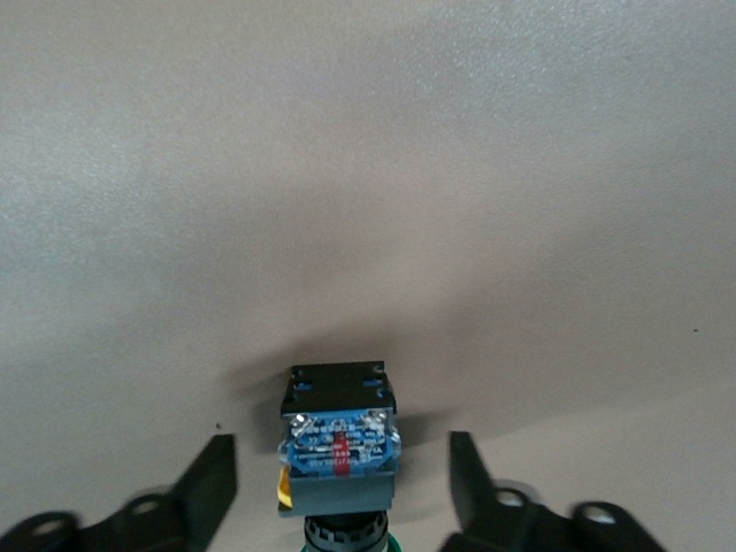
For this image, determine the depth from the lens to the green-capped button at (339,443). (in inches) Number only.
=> 5.2
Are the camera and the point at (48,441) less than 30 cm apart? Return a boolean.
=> True
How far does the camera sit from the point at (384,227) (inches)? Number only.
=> 5.5
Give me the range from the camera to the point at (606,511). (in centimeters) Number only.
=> 10.0
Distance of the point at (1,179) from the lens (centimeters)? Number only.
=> 12.7
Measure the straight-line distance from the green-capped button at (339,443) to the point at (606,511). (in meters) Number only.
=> 0.071
